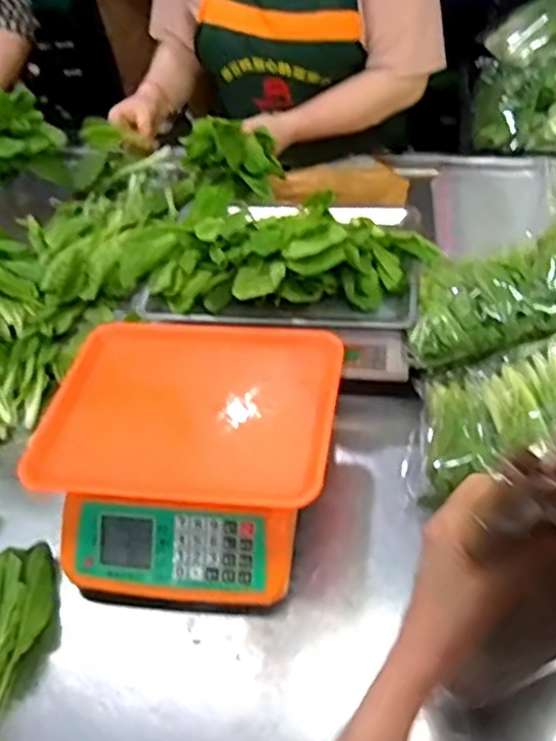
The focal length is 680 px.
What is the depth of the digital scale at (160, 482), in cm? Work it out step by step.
Endpoints: (17, 464), (328, 464)
Real size ~ 33.6 cm
Size in pixels = 328 - 17 = 311 px
Depth = focal length * real size / size in pixels = 680 * 33.6 / 311 = 73.5 cm
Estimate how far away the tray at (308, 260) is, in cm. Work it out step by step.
Endpoints: (148, 277), (413, 289)
Real size ~ 33.6 cm
Size in pixels = sqrt((413 - 148)**2 + (289 - 277)**2) = 265 px
Depth = focal length * real size / size in pixels = 680 * 33.6 / 265 = 86.2 cm
